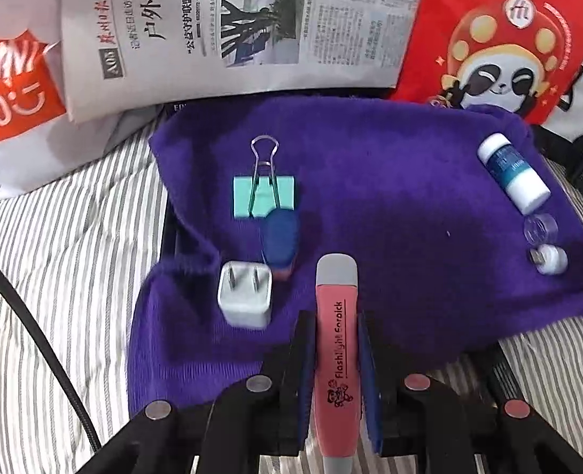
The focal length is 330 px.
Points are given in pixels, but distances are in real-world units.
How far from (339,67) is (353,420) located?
244 mm

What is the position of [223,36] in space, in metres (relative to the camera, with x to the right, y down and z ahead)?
(-0.053, -0.140, 0.198)

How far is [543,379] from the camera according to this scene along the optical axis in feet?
0.56

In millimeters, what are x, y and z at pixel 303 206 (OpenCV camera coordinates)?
(8, -22, 233)

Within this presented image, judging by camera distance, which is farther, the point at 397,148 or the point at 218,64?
the point at 397,148

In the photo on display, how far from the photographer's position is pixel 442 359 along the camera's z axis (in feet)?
0.58

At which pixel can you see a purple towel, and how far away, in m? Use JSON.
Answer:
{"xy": [394, 196], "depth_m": 0.244}

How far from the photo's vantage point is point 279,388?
7.7cm

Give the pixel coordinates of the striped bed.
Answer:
(47, 293)

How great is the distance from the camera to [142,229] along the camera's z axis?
0.22 metres

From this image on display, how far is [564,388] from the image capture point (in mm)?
163

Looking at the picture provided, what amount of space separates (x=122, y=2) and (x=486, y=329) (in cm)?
31.7

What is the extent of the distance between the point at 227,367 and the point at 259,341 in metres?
0.04

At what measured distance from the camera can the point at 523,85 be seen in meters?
0.26

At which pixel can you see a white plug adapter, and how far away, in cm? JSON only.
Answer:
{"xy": [243, 295], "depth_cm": 16.5}

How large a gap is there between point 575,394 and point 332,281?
0.746 ft

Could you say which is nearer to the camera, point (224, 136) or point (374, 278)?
point (374, 278)

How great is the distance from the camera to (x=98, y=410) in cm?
15.2

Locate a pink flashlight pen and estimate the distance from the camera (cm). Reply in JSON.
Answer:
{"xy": [335, 363], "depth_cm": 10.8}

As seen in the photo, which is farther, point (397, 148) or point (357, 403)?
point (397, 148)

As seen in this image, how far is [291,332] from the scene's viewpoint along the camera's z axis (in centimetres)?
18.4
